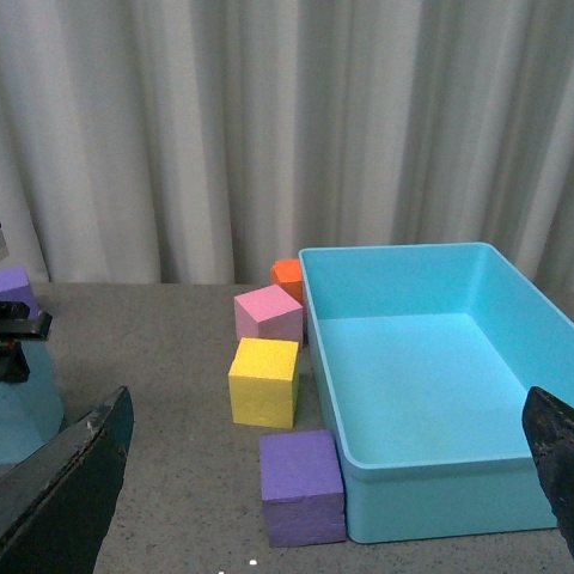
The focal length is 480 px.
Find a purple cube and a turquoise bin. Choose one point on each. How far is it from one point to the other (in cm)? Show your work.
Purple cube: pixel (300, 481), depth ≈ 34.0 cm
Turquoise bin: pixel (431, 337), depth ≈ 59.2 cm
Difference in the image plane ≈ 19.1 cm
Depth difference = 59.2 - 34.0 = 25.2 cm
Straight-line distance = sqrt(difference in the image plane^2 + depth difference^2) = sqrt(19.1^2 + 25.2^2) = 31.6 cm
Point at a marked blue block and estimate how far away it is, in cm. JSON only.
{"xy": [6, 419], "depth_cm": 39.9}
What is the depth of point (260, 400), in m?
0.45
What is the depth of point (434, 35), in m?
0.58
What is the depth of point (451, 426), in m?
0.46
